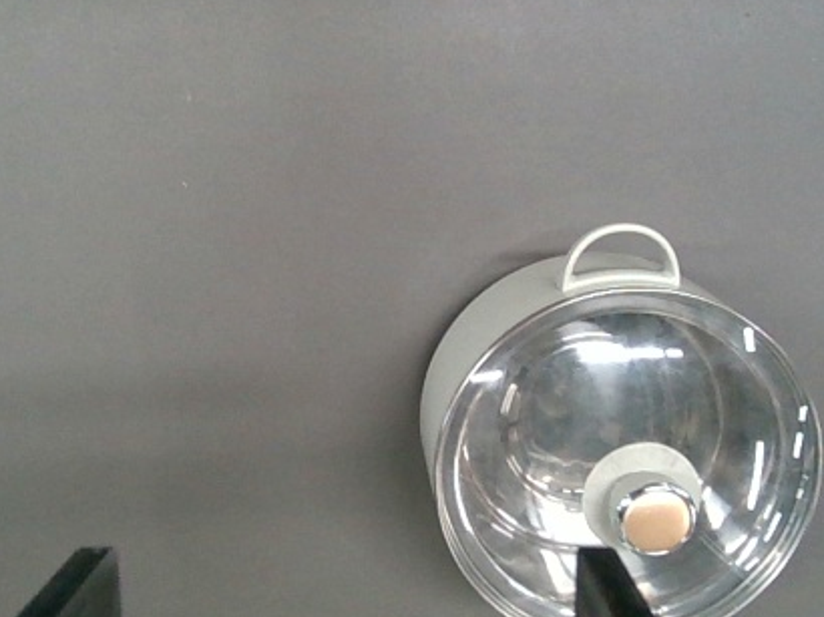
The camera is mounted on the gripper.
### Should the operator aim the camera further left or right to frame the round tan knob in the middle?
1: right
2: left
1: right

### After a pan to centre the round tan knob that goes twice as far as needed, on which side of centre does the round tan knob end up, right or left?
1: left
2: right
1: left

